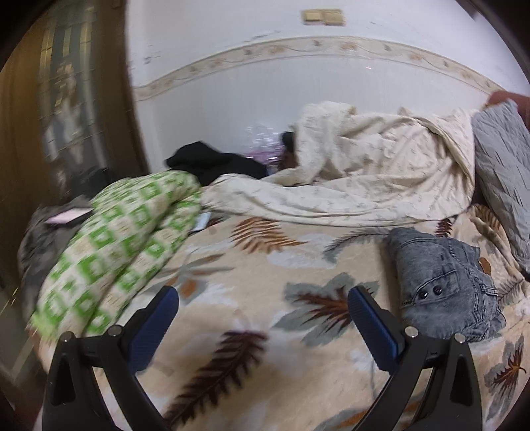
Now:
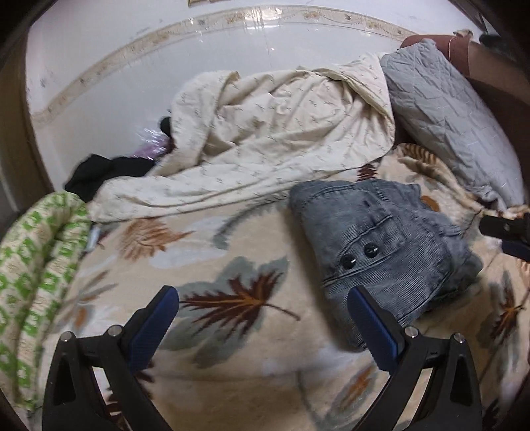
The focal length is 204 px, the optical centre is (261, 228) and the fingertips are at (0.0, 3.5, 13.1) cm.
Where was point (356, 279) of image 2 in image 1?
[423, 307]
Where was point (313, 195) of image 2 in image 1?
[408, 241]
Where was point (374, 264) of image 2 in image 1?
[437, 300]
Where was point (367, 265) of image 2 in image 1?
[433, 299]
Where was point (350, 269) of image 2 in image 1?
[422, 299]
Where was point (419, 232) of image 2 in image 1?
[469, 286]
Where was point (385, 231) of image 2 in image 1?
[449, 280]
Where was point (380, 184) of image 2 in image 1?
[453, 243]
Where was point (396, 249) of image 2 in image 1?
[452, 293]
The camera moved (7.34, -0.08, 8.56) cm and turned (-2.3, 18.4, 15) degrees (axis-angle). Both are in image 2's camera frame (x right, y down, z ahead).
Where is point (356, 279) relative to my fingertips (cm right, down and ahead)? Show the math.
Match in image 1: (423, 307)
Lens distortion: too large to triangulate
Estimated depth ≈ 15.7 cm
Right of the camera ≈ 8.1 cm
Down from the camera ≈ 4.4 cm
Offset = (right, down, depth) - fingertips = (8.1, 4.4, 15.7) - (0.0, 3.5, 13.1) = (8.1, 0.9, 2.6) cm
Between the fingers? no
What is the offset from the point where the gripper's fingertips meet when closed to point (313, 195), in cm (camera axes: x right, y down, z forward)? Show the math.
Match in image 1: (408, 241)
Lens distortion: too large to triangulate
Estimated depth ≈ 23.5 cm
Right of the camera = (x - centre x) * depth / focal length = (313 - 261) * 23.5 / 204 = 6.0 cm
Down from the camera = (y - centre y) * depth / focal length = (195 - 228) * 23.5 / 204 = -3.8 cm
Offset = (right, down, depth) - fingertips = (6.0, -3.8, 23.5) - (0.0, 3.5, 13.1) = (6.0, -7.3, 10.4) cm
Between the fingers? no
